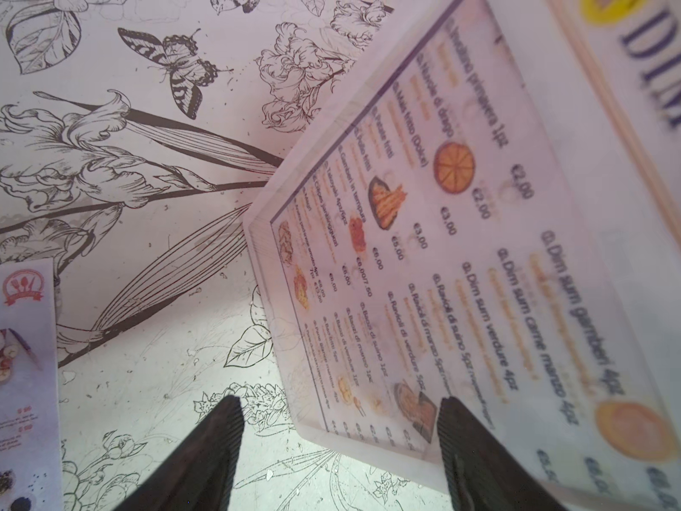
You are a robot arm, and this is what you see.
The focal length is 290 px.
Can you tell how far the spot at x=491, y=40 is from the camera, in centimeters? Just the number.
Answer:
8
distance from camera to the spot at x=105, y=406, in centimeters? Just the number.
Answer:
19
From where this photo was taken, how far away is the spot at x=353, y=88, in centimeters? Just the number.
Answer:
12
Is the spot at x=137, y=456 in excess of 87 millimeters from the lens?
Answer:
Yes
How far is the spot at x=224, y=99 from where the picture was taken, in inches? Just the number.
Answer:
11
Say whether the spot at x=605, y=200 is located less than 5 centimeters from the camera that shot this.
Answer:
No
